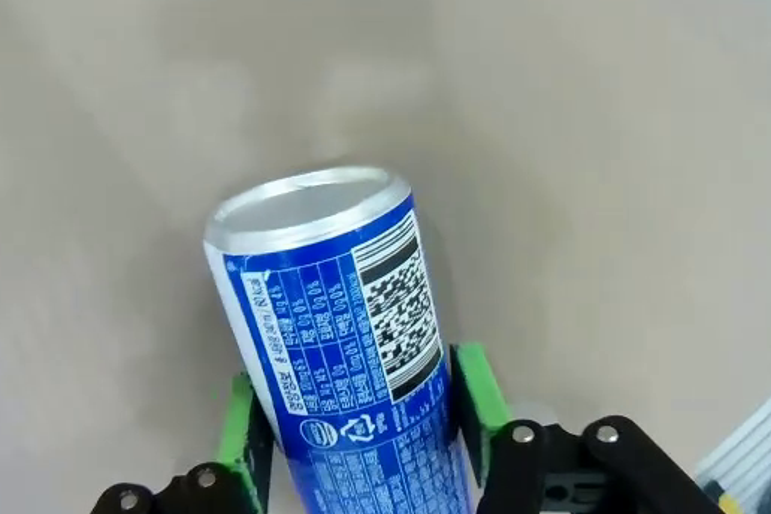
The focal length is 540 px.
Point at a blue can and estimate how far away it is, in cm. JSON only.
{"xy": [336, 359], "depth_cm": 11.0}
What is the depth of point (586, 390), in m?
0.190
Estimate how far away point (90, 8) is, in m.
0.136
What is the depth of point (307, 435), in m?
0.117
